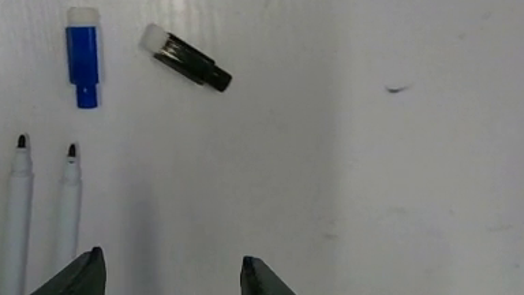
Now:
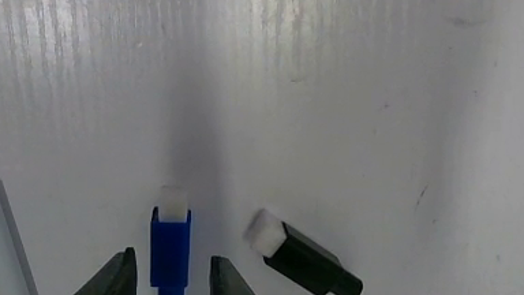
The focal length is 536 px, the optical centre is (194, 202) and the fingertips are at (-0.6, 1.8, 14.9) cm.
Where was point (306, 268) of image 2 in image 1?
[186, 63]
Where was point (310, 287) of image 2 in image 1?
[189, 76]
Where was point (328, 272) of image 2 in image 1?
[203, 67]
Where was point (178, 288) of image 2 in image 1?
[91, 86]
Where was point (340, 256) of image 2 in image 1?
[214, 58]
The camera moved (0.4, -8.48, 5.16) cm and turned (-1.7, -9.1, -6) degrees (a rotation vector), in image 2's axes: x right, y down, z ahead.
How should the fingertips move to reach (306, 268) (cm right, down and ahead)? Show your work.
Same point in image 1: (186, 63)
Lens distortion: small
Without the rotation = (186, 63) rotated by (1.7, 9.1, 6) degrees = (288, 48)
Disparity in y = 48 - 268 = -220 px
Pixels from centre = 48 - 202 = -154 px
Depth = (focal length * move down - pixels from centre * move ahead) / disparity = (536 * (-8.48) - (-154) * 5.16) / (-220) = (-4545.28 - (-794.64)) / (-220) = -3750.64 / (-220) = 17.0 cm
Right of the camera = (x - centre x) * depth / focal length = (306 - 194) * 17.0 / 536 = 3.6 cm
Down from the camera = (y - centre y) * depth / focal length = (268 - 202) * 17.0 / 536 = 2.1 cm
Offset = (right, down, depth) - fingertips = (3.6, 2.1, 17.0) - (-0.6, 1.8, 14.9) = (4.2, 0.3, 2.1) cm
Would closing now pinch that exact spot? no
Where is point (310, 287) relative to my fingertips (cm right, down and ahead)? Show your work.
Same point in image 1: (189, 76)
Lens distortion: small
Without the rotation = (189, 76) rotated by (1.7, 9.1, 6) degrees = (289, 62)
Disparity in y = 62 - 287 = -225 px
Pixels from centre = 62 - 202 = -140 px
Depth = (focal length * move down - pixels from centre * move ahead) / disparity = (536 * (-8.48) - (-140) * 5.16) / (-225) = (-4545.28 - (-722.4)) / (-225) = -3822.88 / (-225) = 17.0 cm
Right of the camera = (x - centre x) * depth / focal length = (310 - 194) * 17.0 / 536 = 3.7 cm
Down from the camera = (y - centre y) * depth / focal length = (287 - 202) * 17.0 / 536 = 2.7 cm
Offset = (right, down, depth) - fingertips = (3.7, 2.7, 17.0) - (-0.6, 1.8, 14.9) = (4.3, 0.9, 2.1) cm
Would closing now pinch that exact spot? no
